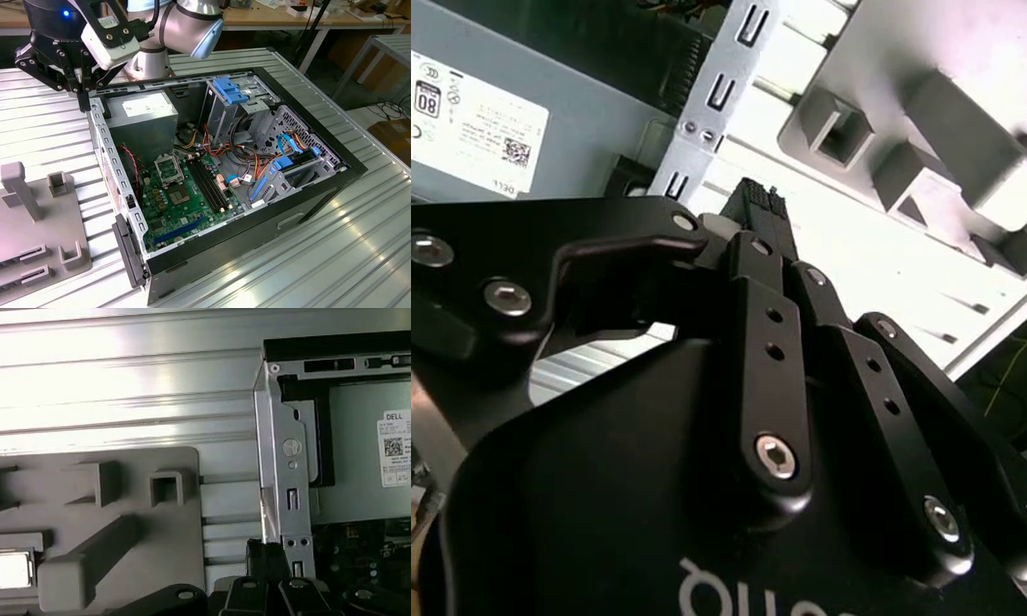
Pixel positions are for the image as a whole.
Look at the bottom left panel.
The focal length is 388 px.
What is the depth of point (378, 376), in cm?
21.0
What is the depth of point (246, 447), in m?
0.371
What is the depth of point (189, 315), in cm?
36.9
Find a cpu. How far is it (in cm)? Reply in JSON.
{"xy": [16, 569], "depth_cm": 35.0}
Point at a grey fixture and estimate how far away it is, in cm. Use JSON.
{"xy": [124, 486], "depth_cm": 36.7}
